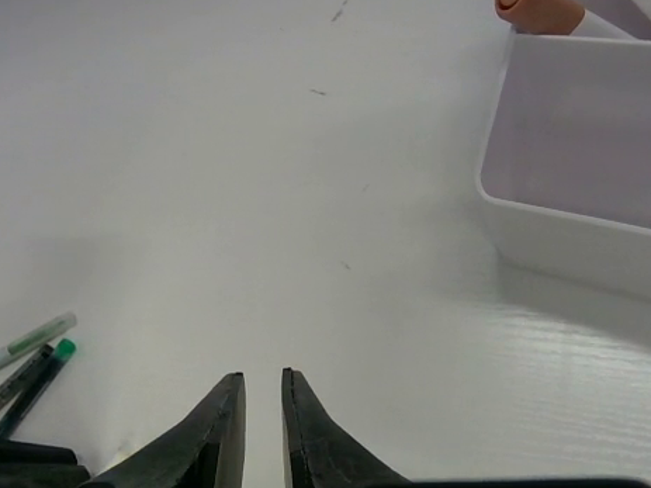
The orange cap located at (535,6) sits 0.135 metres from the gripper's fingertips.
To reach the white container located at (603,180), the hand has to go right.
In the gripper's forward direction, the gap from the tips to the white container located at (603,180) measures 0.098 metres.
